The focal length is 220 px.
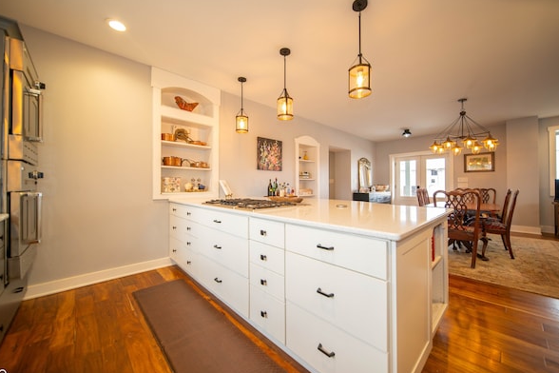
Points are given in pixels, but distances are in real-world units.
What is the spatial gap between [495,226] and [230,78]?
4316mm

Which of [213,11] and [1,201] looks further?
[213,11]

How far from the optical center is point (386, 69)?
8.96ft

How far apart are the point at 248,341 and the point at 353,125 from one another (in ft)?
16.4

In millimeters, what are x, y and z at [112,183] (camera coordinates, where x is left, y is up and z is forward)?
(1904, 42, 2533)

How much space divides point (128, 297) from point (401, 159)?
7.45 metres

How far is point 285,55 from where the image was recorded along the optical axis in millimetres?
2445

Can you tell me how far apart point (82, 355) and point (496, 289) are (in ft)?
11.7

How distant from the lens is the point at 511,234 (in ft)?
14.7

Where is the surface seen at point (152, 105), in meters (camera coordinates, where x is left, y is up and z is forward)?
(1.60, 1.04, 2.78)

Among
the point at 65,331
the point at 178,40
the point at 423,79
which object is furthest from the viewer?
the point at 423,79

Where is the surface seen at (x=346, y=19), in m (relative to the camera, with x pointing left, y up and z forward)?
(-0.59, 1.47, 1.87)

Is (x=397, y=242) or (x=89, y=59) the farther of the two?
(x=89, y=59)

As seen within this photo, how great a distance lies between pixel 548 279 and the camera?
7.76 ft

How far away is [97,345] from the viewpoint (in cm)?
152

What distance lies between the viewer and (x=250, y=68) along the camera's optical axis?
2737 millimetres

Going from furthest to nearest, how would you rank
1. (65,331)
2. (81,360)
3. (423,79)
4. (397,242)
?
(423,79) > (65,331) > (81,360) > (397,242)

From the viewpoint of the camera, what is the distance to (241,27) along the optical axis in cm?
202

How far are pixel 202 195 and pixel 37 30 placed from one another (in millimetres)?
2306

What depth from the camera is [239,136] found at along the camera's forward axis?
142 inches

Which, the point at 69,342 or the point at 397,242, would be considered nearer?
the point at 397,242

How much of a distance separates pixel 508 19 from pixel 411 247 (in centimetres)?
233

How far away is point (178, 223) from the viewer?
2.73m
